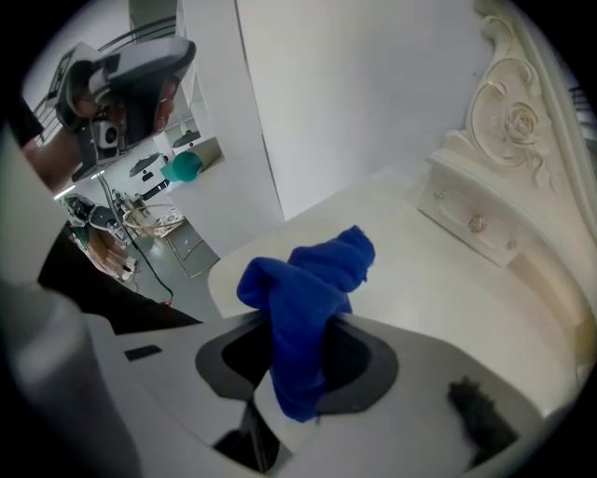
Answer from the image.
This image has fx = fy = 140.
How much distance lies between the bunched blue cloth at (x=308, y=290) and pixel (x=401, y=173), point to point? Around 14.6 inches.
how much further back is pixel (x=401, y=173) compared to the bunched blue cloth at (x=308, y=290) Around 7.8 inches.
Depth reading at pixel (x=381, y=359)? Around 1.6 inches.
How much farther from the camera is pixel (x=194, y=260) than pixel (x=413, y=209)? Around 42.1 inches.
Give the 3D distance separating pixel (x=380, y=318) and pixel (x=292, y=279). Around 3.6 inches.
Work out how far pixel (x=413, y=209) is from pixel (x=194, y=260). Around 66.4 inches.
